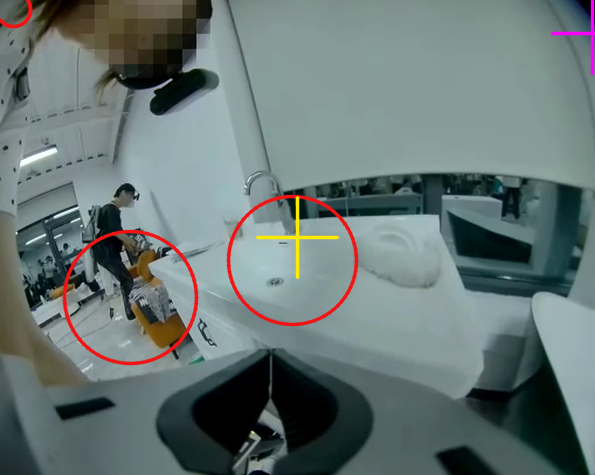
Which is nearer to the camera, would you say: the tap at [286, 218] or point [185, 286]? point [185, 286]
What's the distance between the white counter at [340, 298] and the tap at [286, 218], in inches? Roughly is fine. approx. 16 inches
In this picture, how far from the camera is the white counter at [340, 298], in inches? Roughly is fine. approx. 12 inches
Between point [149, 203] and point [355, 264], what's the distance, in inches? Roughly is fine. approx. 97 inches
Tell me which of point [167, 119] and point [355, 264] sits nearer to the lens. point [355, 264]
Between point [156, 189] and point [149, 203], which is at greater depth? point [149, 203]
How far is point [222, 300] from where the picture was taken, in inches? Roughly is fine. approx. 11 inches
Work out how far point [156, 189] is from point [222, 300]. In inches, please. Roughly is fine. approx. 76 inches
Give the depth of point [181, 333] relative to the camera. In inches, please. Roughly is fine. approx. 36 inches
